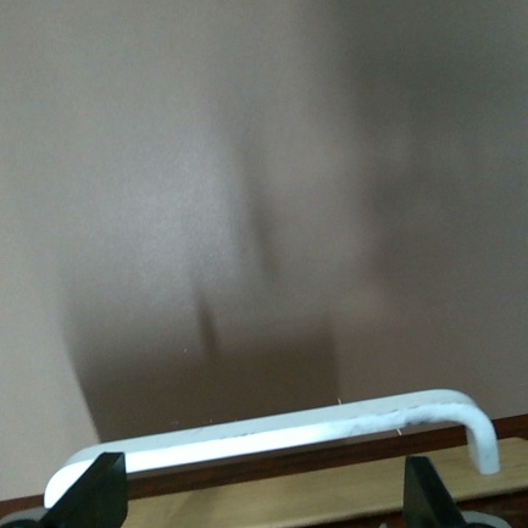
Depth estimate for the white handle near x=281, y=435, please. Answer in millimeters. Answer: ~179 millimeters
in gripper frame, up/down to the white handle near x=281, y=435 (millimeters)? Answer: 5 millimeters up
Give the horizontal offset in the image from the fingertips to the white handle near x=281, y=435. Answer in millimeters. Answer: 4 millimeters to the right
